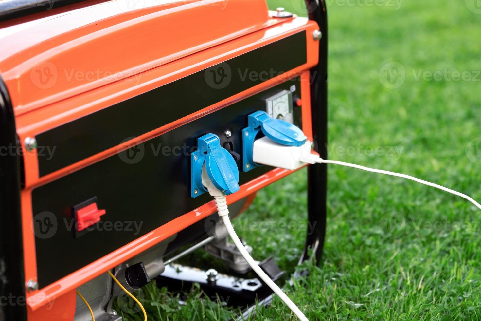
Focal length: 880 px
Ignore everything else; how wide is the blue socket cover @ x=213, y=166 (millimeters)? 40 mm
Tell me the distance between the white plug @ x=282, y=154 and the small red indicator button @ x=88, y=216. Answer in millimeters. 200 mm
